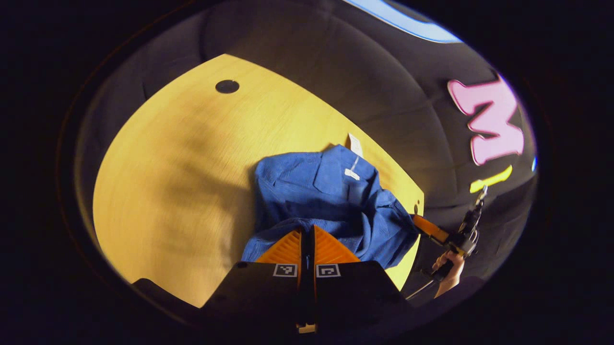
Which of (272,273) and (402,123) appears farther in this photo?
(402,123)

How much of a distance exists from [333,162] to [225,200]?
0.245 m

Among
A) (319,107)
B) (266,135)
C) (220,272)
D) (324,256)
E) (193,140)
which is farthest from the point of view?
(319,107)

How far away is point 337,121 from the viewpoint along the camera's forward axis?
42.3cm

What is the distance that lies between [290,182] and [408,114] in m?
0.342

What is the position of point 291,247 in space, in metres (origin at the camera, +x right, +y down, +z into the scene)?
(-0.012, 0.062, 0.105)

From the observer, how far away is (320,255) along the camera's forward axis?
0.093 metres

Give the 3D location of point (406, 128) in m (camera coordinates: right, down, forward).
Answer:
(0.273, -0.146, 0.345)

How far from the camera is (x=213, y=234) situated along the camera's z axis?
0.650 ft

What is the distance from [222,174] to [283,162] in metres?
0.114

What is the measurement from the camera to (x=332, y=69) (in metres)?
0.266

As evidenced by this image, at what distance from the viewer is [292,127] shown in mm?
344

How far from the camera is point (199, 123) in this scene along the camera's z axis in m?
0.238

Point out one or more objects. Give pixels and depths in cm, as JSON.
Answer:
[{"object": "blue garment", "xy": [326, 191], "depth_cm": 31.9}, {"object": "wooden table", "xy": [182, 167], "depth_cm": 20.4}]

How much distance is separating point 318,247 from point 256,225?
0.535 ft

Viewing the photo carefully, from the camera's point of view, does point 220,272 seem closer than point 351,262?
No

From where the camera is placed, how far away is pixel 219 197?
22.3 cm

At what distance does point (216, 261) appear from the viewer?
183 mm
